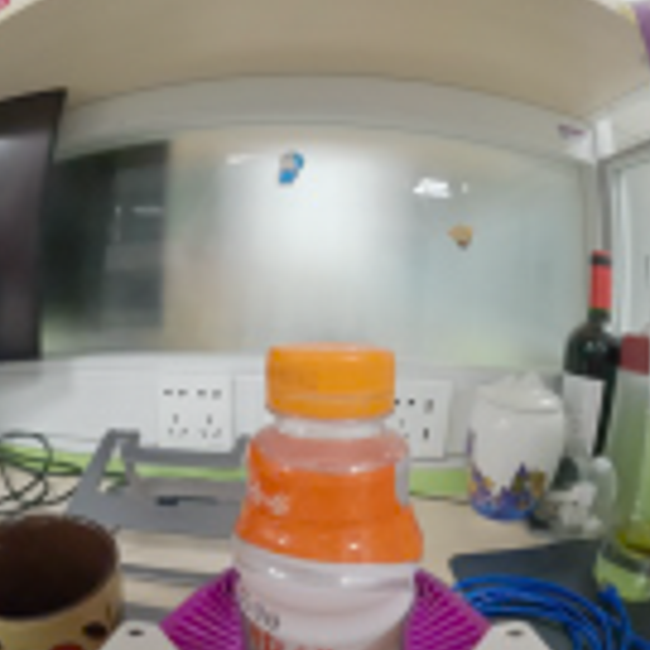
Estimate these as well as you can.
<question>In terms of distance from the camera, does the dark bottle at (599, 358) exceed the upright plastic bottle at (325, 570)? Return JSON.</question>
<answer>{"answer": true}</answer>
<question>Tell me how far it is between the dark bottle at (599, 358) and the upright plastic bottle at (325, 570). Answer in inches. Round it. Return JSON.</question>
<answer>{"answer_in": 16}</answer>
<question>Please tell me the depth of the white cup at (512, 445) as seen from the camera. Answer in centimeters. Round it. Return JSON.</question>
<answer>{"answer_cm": 33}</answer>
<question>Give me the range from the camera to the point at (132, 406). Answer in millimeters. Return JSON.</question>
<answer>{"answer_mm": 428}</answer>
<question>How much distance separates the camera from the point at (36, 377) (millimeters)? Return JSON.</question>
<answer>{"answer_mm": 422}</answer>
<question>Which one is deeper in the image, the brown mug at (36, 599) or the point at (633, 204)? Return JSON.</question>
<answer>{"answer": "point at (633, 204)"}</answer>
